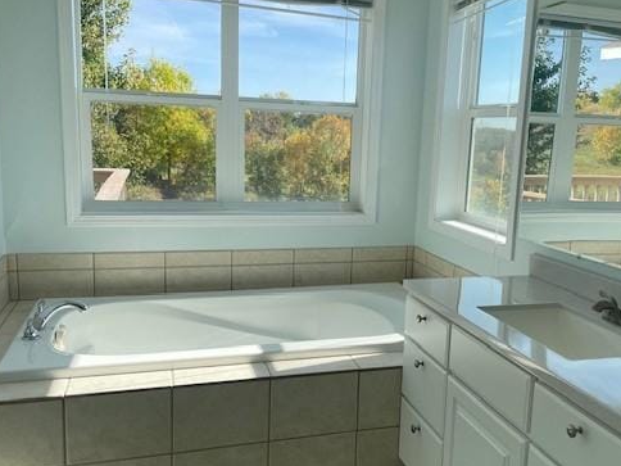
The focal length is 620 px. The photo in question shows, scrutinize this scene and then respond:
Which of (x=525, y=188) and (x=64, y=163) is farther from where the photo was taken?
(x=64, y=163)

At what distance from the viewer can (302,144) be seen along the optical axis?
3.46 metres

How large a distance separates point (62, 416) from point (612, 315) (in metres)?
1.82

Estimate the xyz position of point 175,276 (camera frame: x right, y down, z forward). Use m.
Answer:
(-0.71, 0.23, 3.28)

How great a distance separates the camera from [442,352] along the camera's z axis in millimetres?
2047

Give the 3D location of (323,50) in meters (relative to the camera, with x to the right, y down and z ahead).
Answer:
(0.08, -0.99, 3.39)

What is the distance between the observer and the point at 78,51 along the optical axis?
121 inches

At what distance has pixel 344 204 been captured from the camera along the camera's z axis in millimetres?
3574

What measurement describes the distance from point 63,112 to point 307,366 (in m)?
1.72

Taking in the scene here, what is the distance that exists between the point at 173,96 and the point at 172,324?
1.15 meters

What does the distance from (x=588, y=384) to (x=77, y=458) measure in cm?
169

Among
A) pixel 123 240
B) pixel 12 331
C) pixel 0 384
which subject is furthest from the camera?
pixel 123 240

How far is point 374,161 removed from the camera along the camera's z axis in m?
3.45

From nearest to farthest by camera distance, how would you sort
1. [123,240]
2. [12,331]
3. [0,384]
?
[0,384], [12,331], [123,240]

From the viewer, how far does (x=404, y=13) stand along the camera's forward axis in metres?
3.35

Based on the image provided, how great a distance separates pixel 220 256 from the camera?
3.33 metres

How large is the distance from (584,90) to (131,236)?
221 cm

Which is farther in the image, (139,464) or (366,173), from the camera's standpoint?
(366,173)

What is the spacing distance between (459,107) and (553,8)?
0.90 metres

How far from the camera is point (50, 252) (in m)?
3.13

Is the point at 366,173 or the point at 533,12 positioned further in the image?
the point at 366,173

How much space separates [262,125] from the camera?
11.0ft

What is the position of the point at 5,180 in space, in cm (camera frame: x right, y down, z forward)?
(-145, -25, 304)
